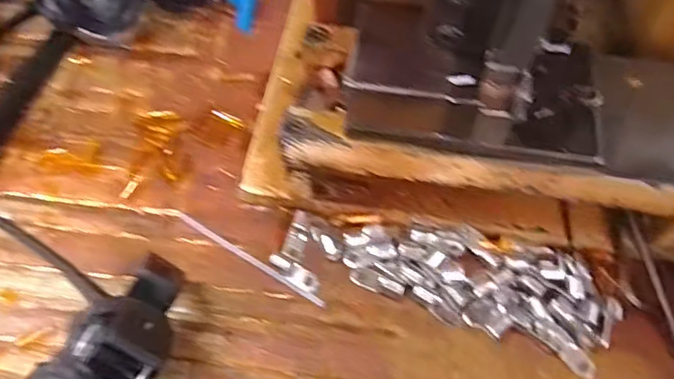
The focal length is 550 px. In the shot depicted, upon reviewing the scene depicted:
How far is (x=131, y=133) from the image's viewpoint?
39.5 cm

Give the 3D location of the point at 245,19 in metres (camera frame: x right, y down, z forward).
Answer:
(-0.057, -0.106, 0.345)

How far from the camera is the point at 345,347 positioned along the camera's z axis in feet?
1.056

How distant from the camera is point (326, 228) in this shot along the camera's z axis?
35.5 centimetres

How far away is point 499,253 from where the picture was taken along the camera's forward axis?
33.8cm

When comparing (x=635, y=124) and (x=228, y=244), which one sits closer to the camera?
(x=635, y=124)

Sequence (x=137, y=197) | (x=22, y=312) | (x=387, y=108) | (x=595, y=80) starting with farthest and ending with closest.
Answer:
(x=137, y=197) → (x=22, y=312) → (x=595, y=80) → (x=387, y=108)

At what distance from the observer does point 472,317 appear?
32.6cm

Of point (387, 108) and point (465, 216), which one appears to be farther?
point (465, 216)

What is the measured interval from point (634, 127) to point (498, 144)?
0.263ft

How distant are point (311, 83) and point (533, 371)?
209 mm

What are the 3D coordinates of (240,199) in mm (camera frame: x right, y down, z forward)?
(-65, 7, 370)

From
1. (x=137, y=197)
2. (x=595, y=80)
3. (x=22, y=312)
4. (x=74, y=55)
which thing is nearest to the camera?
(x=595, y=80)

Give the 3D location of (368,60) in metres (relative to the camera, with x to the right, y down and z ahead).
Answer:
(0.015, -0.062, 0.266)

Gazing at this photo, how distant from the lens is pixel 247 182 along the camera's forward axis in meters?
0.360

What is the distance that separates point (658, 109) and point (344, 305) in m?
0.207

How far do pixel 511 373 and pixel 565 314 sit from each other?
0.047m

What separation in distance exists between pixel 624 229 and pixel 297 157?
8.00 inches

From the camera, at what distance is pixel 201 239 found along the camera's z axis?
35.7 cm

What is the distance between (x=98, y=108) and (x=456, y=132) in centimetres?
27.3

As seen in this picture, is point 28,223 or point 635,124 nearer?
point 635,124

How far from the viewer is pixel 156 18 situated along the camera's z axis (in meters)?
0.461

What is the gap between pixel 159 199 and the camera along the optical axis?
1.222 ft
